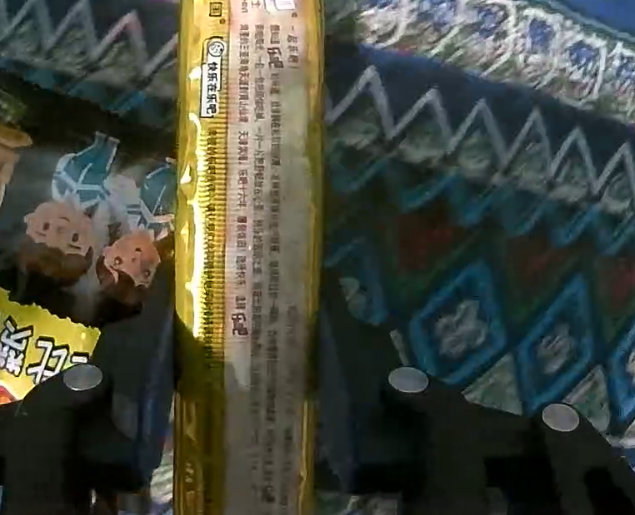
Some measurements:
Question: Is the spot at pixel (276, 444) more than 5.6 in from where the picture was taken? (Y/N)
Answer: N

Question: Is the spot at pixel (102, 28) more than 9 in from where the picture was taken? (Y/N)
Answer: N

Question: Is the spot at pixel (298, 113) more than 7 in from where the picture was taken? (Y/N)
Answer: N

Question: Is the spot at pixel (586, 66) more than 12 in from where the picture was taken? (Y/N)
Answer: N

